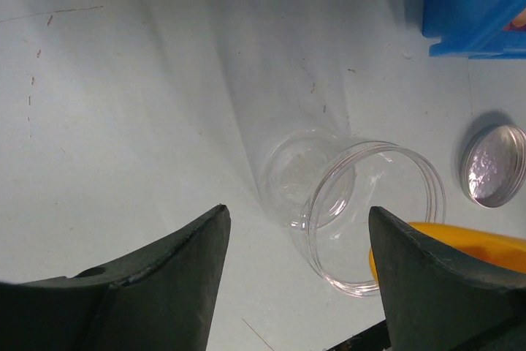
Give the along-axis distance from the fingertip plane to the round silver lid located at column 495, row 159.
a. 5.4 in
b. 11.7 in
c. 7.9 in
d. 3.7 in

a.

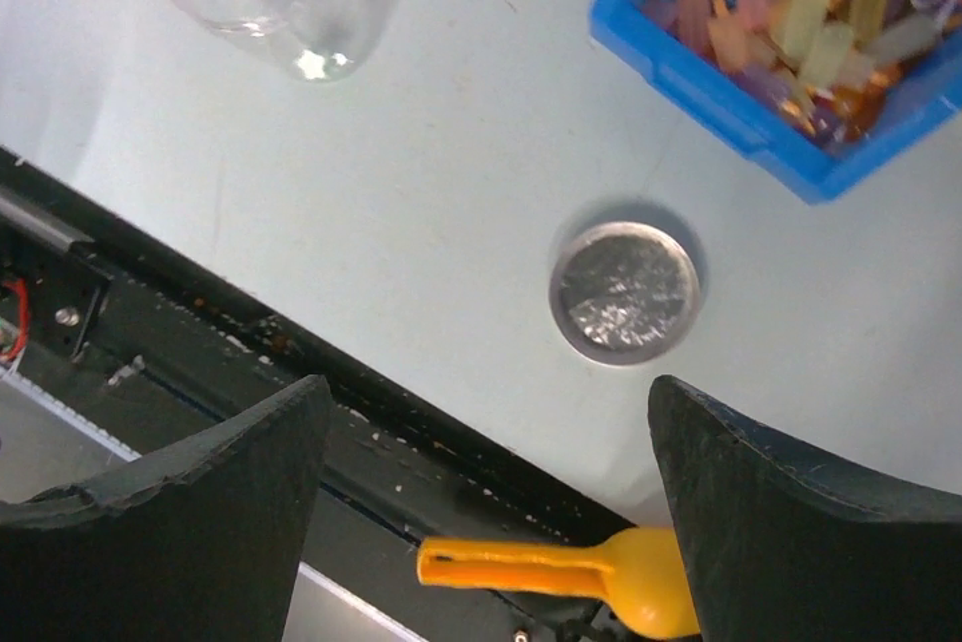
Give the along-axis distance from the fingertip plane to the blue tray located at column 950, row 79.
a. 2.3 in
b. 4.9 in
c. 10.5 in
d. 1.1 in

b.

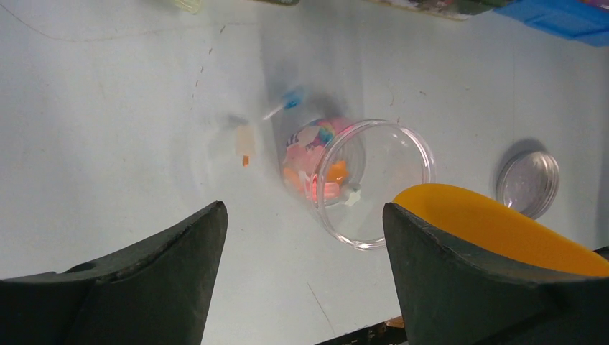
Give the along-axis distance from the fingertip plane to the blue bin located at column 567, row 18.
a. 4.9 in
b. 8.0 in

b.

